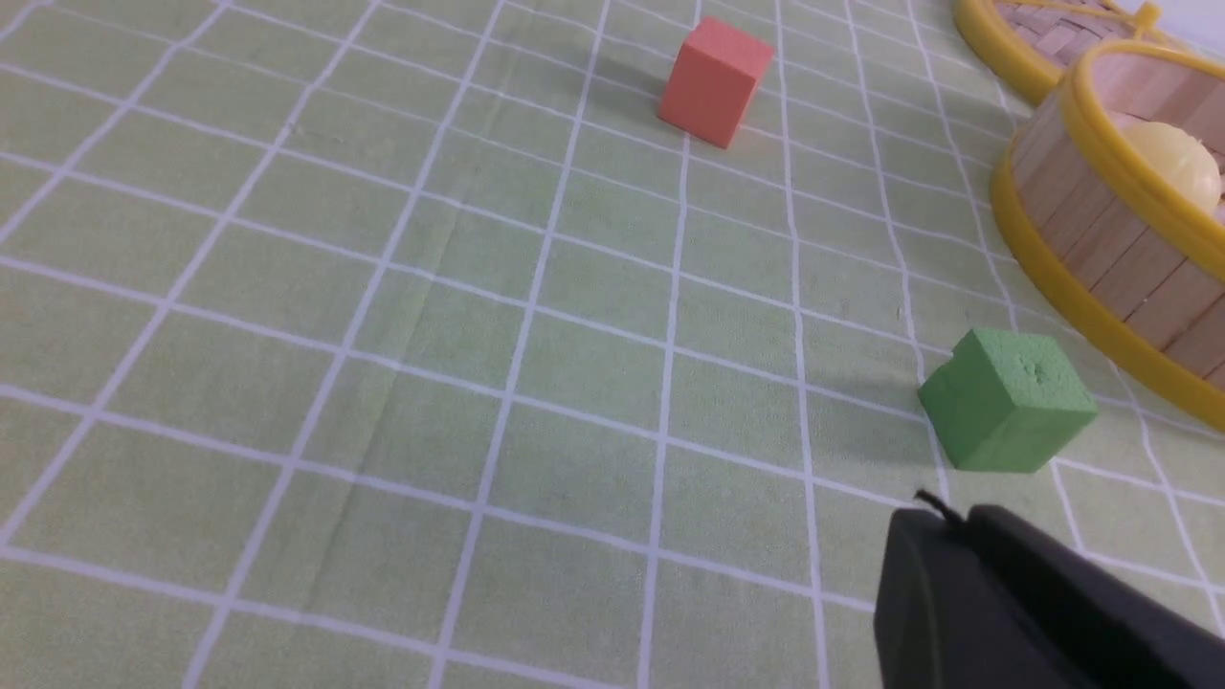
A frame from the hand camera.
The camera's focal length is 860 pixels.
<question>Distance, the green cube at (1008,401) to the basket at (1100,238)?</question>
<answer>132 mm</answer>
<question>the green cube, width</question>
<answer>53 mm</answer>
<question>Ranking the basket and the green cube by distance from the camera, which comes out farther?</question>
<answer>the basket</answer>
